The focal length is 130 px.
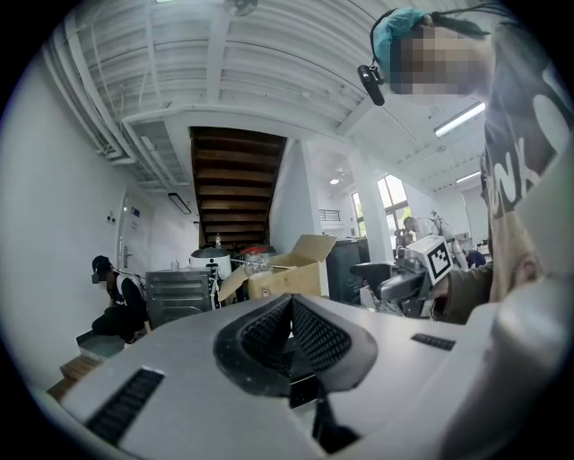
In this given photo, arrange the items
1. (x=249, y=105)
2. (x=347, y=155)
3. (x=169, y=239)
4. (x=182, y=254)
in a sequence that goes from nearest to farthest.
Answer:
1. (x=249, y=105)
2. (x=347, y=155)
3. (x=169, y=239)
4. (x=182, y=254)

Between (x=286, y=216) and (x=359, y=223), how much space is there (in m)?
4.46

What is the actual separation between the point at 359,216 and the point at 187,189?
238.48 inches

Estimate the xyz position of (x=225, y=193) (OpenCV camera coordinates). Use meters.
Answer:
(-0.997, -0.578, 2.015)

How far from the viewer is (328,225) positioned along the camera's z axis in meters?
4.85

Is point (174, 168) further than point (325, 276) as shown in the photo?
Yes

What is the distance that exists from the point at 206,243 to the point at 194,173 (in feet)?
4.80

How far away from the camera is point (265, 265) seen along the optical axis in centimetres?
106.6

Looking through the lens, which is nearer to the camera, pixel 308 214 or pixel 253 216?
pixel 308 214

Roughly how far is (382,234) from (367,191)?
61.5 cm

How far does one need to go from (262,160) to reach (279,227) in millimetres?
1144

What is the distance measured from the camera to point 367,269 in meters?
0.29

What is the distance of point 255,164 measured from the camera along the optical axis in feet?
6.13

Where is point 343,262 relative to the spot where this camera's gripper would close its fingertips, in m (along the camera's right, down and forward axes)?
(0.636, 0.333, 1.379)

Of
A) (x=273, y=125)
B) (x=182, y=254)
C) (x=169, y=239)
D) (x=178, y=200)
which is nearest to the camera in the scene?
(x=273, y=125)

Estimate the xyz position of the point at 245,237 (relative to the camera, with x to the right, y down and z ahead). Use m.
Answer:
(-0.924, 0.173, 2.857)

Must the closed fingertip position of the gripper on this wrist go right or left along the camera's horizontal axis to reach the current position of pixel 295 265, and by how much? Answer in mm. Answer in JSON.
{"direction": "right", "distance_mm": 69}

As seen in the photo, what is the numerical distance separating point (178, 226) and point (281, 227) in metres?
3.63

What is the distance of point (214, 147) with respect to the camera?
5.165ft

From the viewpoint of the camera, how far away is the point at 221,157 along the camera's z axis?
5.365ft

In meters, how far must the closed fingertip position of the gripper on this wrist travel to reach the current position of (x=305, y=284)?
0.95

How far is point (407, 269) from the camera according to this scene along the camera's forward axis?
0.20 meters

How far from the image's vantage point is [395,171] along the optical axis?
7.741ft

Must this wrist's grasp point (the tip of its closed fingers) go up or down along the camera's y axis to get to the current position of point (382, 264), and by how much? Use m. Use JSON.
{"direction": "down", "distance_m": 0.026}

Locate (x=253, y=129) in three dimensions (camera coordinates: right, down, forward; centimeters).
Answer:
(-41.0, -119.1, 137.2)

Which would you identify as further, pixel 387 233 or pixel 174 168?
pixel 174 168

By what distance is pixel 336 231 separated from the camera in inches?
195.35
